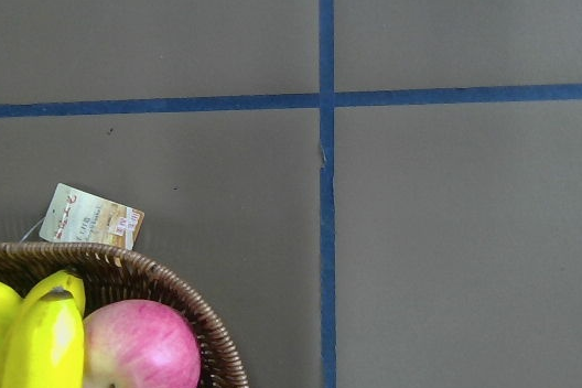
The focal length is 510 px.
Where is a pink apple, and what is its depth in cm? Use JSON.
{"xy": [142, 351], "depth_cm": 28.9}
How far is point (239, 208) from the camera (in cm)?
36.1
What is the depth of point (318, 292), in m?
0.353
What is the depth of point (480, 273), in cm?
33.6
